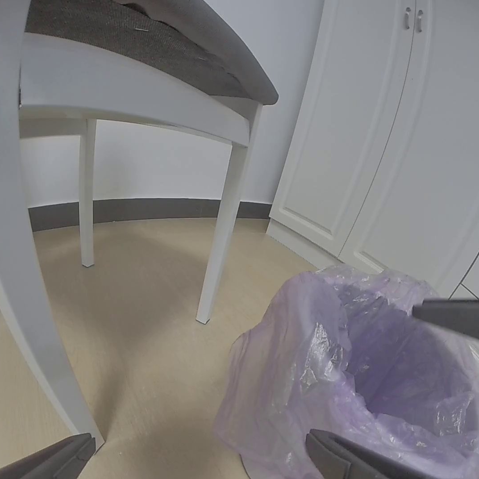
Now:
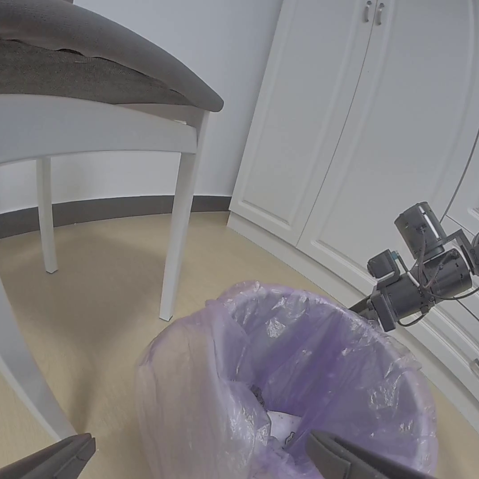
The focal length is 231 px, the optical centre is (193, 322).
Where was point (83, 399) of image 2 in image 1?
[110, 397]
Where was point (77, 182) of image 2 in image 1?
[118, 180]
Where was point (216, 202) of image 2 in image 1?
[256, 209]
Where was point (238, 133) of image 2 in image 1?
[281, 140]
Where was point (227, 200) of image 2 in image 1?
[267, 207]
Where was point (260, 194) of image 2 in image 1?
[303, 201]
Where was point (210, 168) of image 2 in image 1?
[253, 173]
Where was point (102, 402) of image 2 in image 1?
[129, 403]
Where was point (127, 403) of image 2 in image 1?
[156, 406]
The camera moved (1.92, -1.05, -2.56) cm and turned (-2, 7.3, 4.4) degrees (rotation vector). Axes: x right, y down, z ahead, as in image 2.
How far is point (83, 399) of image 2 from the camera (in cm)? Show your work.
Match in image 1: (110, 397)
Lens distortion: too large to triangulate
Estimated depth ≈ 35.7 cm
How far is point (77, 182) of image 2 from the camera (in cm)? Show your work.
Match in image 1: (118, 180)
Lens distortion: too large to triangulate
Estimated depth ≈ 74.8 cm
